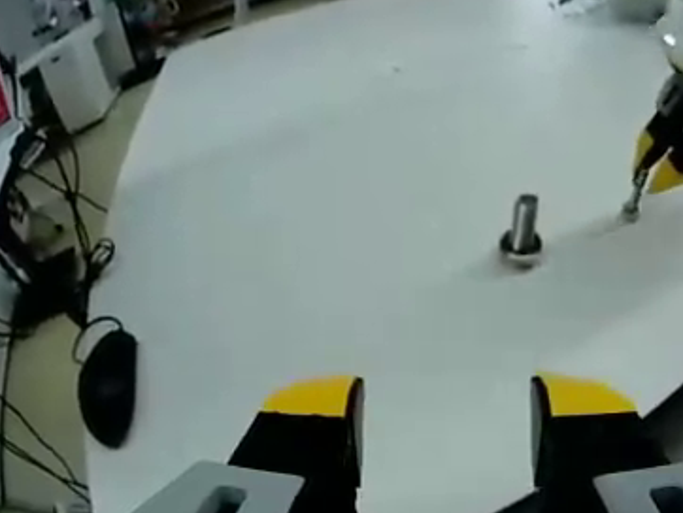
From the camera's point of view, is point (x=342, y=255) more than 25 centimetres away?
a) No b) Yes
b

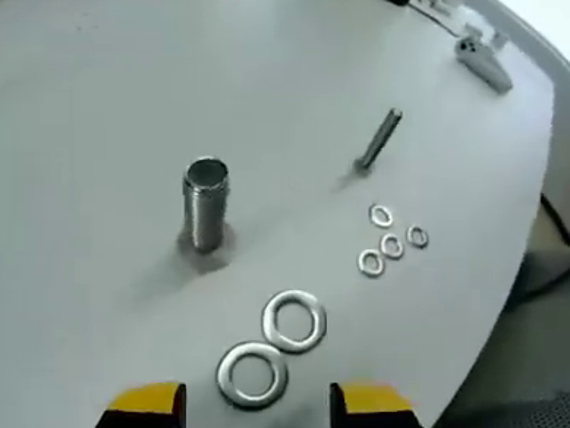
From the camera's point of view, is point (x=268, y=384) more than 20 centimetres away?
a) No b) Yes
a

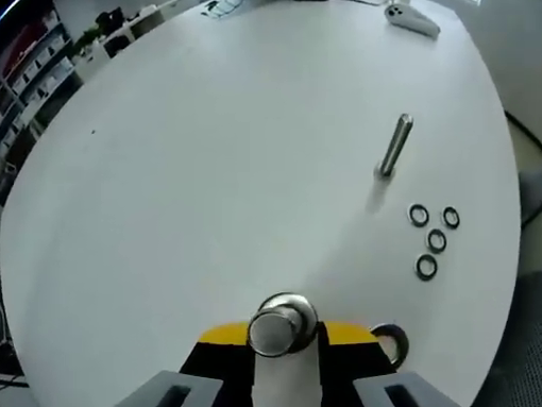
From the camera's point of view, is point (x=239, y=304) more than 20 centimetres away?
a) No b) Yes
a

